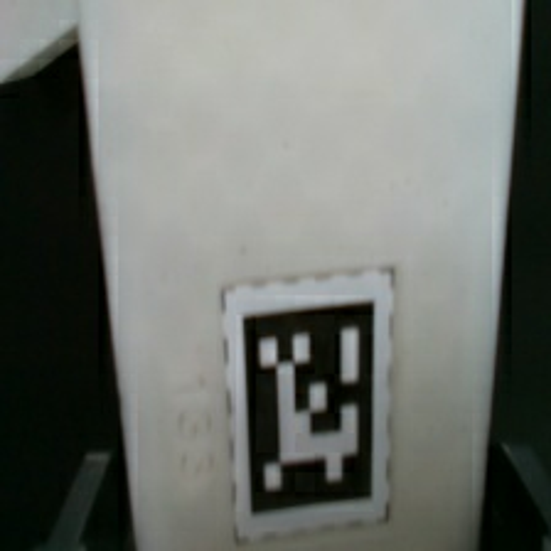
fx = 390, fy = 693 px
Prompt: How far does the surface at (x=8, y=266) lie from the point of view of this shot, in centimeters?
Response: 21.7 centimeters.

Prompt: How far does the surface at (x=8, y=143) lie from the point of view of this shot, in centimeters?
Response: 21.0 centimeters.

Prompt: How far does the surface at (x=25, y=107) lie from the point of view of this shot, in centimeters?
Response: 20.5 centimeters.

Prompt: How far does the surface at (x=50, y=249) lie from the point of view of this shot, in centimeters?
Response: 21.5 centimeters.

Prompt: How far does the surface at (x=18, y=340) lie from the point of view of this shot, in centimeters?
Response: 21.6 centimeters.

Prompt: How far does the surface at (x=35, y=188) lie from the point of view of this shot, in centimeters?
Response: 21.3 centimeters.

